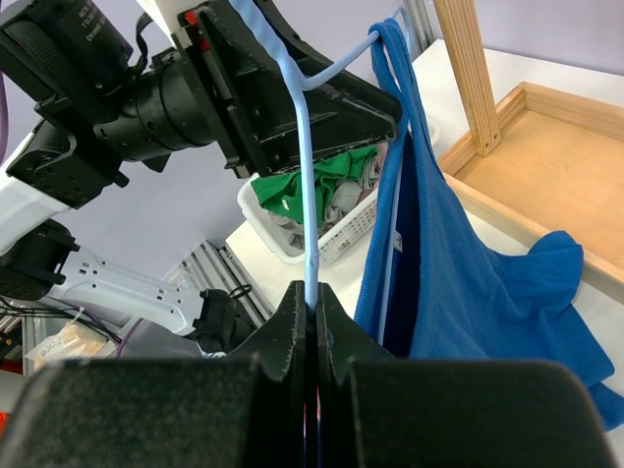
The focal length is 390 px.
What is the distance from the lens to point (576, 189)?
0.568 m

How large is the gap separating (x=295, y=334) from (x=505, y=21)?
875 millimetres

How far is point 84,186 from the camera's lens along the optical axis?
0.987ft

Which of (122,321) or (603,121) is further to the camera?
(122,321)

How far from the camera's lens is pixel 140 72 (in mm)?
258

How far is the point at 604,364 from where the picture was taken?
42.8cm

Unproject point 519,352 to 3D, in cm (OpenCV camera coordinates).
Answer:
(26.1, 14.9, 47.5)

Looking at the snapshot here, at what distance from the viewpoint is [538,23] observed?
2.267 ft

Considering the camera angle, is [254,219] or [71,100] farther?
[254,219]

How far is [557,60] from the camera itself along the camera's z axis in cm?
72.1

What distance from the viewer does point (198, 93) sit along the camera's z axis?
221 millimetres

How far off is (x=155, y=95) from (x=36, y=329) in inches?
37.44

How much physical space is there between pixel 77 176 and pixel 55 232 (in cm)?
23.6

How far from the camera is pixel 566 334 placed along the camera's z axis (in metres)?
0.466

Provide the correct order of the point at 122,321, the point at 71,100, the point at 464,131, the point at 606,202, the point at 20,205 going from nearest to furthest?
1. the point at 71,100
2. the point at 20,205
3. the point at 606,202
4. the point at 464,131
5. the point at 122,321

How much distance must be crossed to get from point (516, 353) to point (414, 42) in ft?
2.564

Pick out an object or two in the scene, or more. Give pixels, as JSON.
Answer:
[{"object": "hanger", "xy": [304, 175]}]

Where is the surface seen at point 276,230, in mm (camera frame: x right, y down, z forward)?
(-65, -6, 713)
